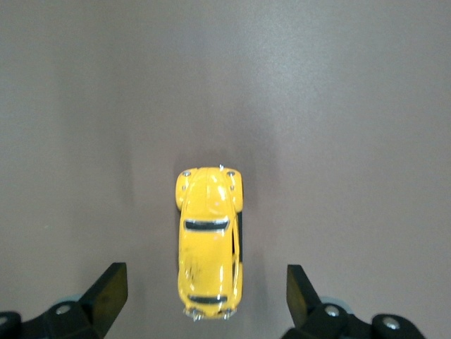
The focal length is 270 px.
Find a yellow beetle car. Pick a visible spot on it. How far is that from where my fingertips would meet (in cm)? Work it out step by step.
Where the fingertips would meet: at (209, 270), depth ≈ 16.4 cm
Yellow beetle car: at (208, 192), depth ≈ 17.1 cm
Forward = object depth - fingertip depth = 17.1 - 16.4 = 0.7 cm
Right of the fingertips ≈ -0.1 cm
Down from the fingertips ≈ -4.6 cm
Straight-line distance = √(forward² + right² + down²) = √(0.7² + (-0.1)² + (-4.6)²) = 4.7 cm
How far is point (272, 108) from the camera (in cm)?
19.9
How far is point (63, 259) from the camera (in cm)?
20.6
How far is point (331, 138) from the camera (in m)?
0.199
